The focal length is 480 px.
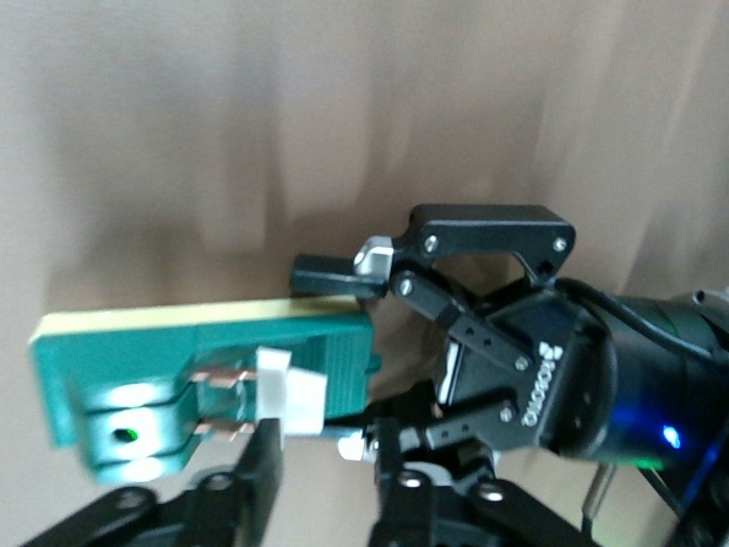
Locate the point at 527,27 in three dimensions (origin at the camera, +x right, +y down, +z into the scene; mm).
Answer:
(65, -98, 188)

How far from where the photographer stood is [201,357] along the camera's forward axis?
165 mm

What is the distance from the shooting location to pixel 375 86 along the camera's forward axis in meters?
0.178

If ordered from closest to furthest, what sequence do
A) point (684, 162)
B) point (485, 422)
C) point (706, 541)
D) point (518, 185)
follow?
point (706, 541) → point (485, 422) → point (518, 185) → point (684, 162)

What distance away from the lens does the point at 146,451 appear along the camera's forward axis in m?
0.156

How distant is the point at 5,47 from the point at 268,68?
0.249ft

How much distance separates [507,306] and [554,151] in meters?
0.081

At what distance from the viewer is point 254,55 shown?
0.161m

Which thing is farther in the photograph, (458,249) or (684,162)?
(684,162)

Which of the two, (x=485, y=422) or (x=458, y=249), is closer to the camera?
(x=458, y=249)

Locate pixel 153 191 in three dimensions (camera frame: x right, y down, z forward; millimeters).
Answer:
(-74, -29, 168)

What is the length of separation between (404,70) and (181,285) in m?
0.118

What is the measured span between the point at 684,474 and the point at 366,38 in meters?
0.206

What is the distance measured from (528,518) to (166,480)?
18.0cm

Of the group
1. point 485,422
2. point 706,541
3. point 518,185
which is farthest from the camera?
point 518,185

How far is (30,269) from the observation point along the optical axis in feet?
0.543

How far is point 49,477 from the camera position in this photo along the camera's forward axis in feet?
0.655

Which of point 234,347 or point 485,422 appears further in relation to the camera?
point 485,422

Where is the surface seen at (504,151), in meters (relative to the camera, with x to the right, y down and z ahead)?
(0.061, -0.053, 0.207)

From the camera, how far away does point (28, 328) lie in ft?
0.568

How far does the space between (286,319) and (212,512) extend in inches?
3.67

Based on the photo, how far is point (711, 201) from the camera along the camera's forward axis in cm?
26.1

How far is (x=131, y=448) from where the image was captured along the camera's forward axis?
0.153 metres
